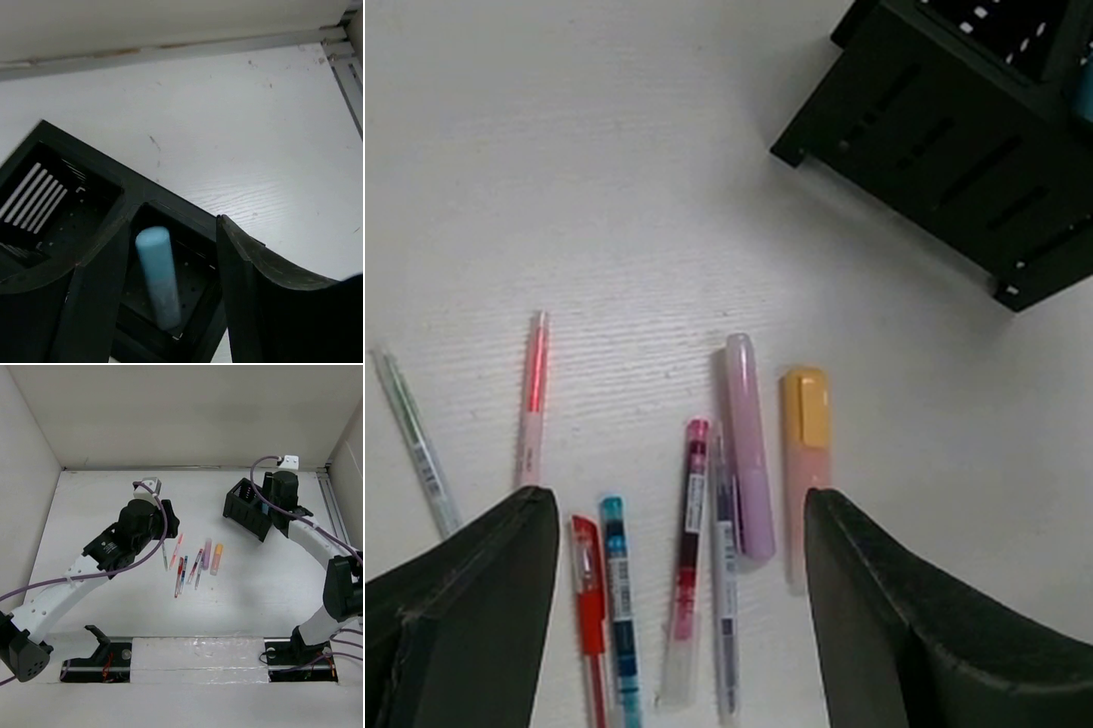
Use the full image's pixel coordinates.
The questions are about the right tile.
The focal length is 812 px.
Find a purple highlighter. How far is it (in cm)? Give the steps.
Pixel: (752, 445)
Edge pixels: (735, 334), (760, 564)
Apparent size = √((760 - 735)² + (564 - 334)²) = 231 px
Physical size ≈ 11.9 cm
Distance from the camera = focal length × physical size / apparent size = 812 × 11.9 / 231 = 41.8 cm
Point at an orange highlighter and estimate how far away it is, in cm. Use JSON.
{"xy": [806, 435], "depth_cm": 42.7}
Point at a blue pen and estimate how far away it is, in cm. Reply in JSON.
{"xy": [620, 621], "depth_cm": 38.2}
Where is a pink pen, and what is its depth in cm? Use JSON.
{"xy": [535, 393], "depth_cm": 39.3}
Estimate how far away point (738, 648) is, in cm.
40.4
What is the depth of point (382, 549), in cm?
36.1
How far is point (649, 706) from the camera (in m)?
0.385
